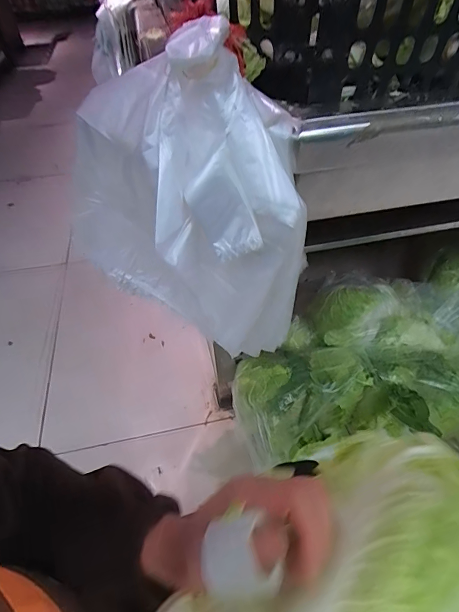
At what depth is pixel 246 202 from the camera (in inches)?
15.61

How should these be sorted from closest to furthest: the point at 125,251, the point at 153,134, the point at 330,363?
the point at 153,134 → the point at 125,251 → the point at 330,363

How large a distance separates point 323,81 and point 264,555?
42.6 centimetres

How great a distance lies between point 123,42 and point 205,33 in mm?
915

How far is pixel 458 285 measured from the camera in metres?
1.03

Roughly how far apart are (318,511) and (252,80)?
0.42 meters

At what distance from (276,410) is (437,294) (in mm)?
605

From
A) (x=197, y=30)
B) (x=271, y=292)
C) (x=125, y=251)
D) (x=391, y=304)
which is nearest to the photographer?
(x=197, y=30)

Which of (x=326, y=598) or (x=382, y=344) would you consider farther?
(x=382, y=344)

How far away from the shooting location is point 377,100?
41.5 cm

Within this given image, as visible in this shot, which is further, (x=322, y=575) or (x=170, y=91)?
(x=170, y=91)

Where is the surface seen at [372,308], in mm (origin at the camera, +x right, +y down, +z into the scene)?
(325, 6, 837)

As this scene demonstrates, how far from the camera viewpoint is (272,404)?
30.89 inches

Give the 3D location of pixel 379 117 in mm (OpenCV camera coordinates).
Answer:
(153, -192, 376)

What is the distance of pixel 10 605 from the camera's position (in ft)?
0.71

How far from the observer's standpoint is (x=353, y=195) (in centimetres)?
44.1

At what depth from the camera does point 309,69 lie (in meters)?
0.38

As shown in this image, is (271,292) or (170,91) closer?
(170,91)

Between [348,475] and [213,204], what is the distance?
295 mm

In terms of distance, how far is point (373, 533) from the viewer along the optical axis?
0.23 meters

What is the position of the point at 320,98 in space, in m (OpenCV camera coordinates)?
(0.099, -0.227, 0.402)

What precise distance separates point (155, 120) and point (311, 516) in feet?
1.32

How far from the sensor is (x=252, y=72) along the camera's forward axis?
0.40 meters
